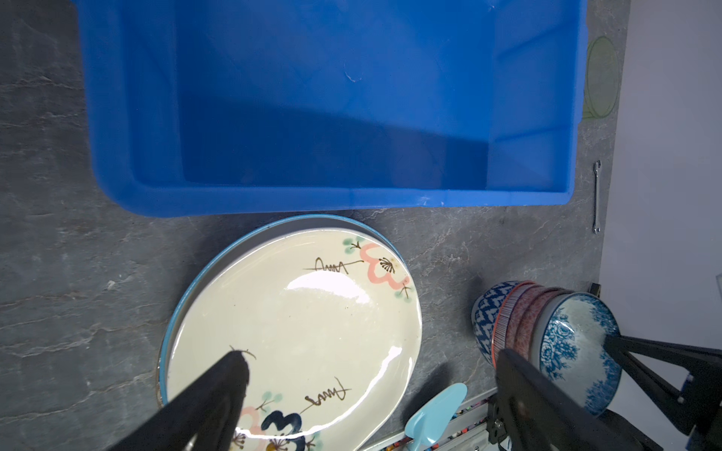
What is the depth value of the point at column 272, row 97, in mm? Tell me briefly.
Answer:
The point at column 272, row 97 appears at a camera distance of 207mm.
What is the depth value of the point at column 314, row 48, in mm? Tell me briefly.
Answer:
The point at column 314, row 48 appears at a camera distance of 220mm.
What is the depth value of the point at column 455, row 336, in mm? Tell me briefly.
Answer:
The point at column 455, row 336 appears at a camera distance of 344mm.
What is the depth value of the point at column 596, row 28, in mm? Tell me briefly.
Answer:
The point at column 596, row 28 appears at a camera distance of 460mm.
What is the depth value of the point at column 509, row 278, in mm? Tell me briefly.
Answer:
The point at column 509, row 278 appears at a camera distance of 391mm.
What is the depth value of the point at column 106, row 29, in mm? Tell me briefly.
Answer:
The point at column 106, row 29 appears at a camera distance of 95mm.
